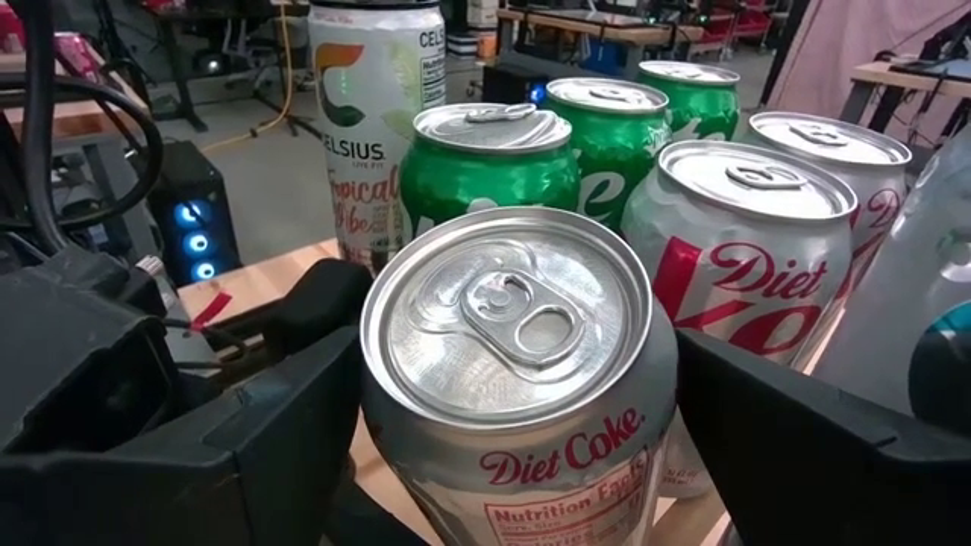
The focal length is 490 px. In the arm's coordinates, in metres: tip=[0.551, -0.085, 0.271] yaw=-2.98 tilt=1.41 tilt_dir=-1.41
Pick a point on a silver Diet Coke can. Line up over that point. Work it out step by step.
Silver Diet Coke can: pixel (516, 328)
Going straight down, the gripper lands at: (529, 352)
Error right in the picture ≈ -0.004 m
Error up in the picture ≈ -0.013 m (as if seen from straight overhead; perspective puts the point's pixel above the landing spot)
Picture right, in the arm's axes = (cos(yaw), sin(yaw)) = (cos(-2.98), sin(-2.98)) = (-0.987, -0.161)
Picture up, in the arm's axes = (-sin(yaw), cos(yaw)) = (0.161, -0.987)
Move = error right · picture right + error up · picture up = -0.004 · (-0.987, -0.161) + (-0.013) · (0.161, -0.987) = (0.002, 0.013) m
Target = tip + move = (0.551, -0.085) + (0.002, 0.013) = (0.553, -0.072) m
Length of the move = √(0.002² + 0.013²) = 0.013 m
Lined up before moving (within 0.02 m)? 0.013 < 0.02, so yes
